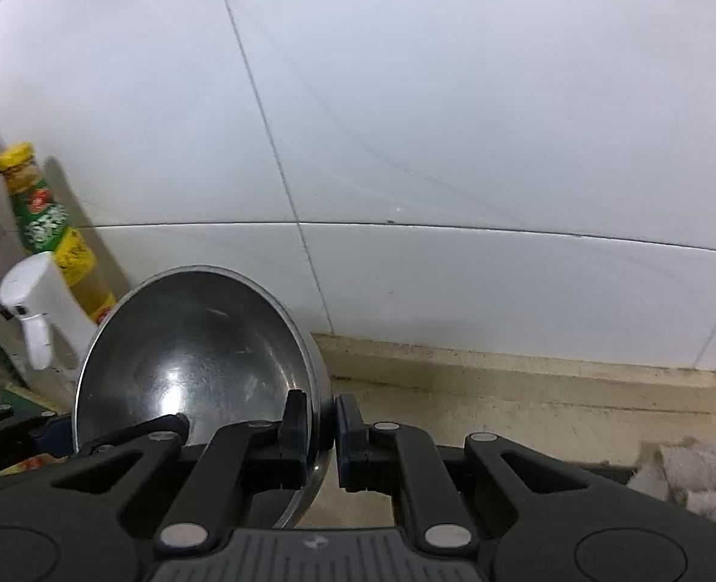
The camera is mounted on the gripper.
How much extra depth does the spot at x=431, y=41 have over the spot at x=21, y=428? Measure in centimetres. No need to be exact. Write numbers in words. Answer: six centimetres
Let me know the depth of the spot at x=227, y=302. Measure in centimetres. No need to be exact. Write numbers in words. Answer: seventeen centimetres
is the spot at x=588, y=335 further away than 20 centimetres from cam
Answer yes or no. Answer: yes
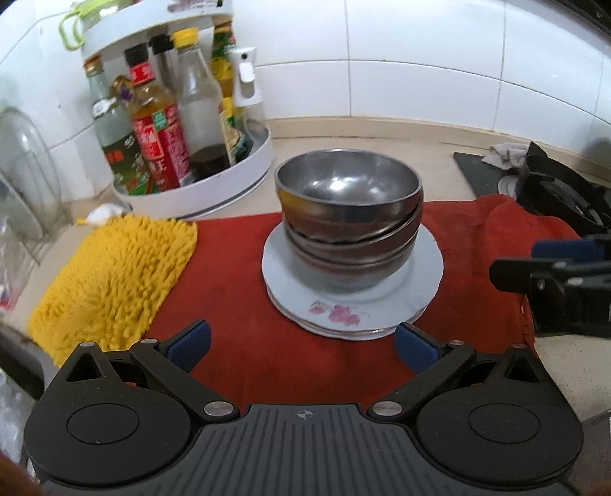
How much extra depth does the spot at x=244, y=224 have over the spot at x=392, y=186? Measure in centimetres. No need to be exact. Write numbers in words. Answer: fourteen centimetres
Let me know the depth of the spot at x=531, y=347. Measure in centimetres. No need to be exact. Write numbers in words. Answer: twenty centimetres
is the spot at x=235, y=226 further away than 15 centimetres from cam
Answer yes or no. Answer: yes
